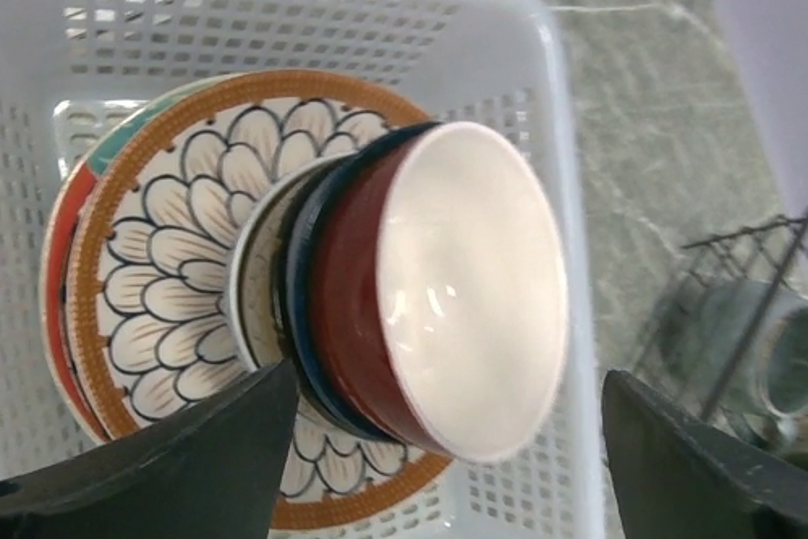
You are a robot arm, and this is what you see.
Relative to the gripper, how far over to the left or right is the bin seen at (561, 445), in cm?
That's 5.3 cm to the right.
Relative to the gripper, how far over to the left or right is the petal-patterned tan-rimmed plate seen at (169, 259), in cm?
That's 12.6 cm to the left.
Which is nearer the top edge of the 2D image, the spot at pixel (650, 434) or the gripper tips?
The gripper tips are nearer the top of the 2D image than the spot at pixel (650, 434).
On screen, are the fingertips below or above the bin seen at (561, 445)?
In the image, the fingertips are above the bin seen at (561, 445).
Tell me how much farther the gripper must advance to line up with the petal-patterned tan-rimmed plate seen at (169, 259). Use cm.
Around 10.3 cm forward.
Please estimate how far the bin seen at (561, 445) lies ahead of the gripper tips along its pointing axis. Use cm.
8.0 cm ahead.
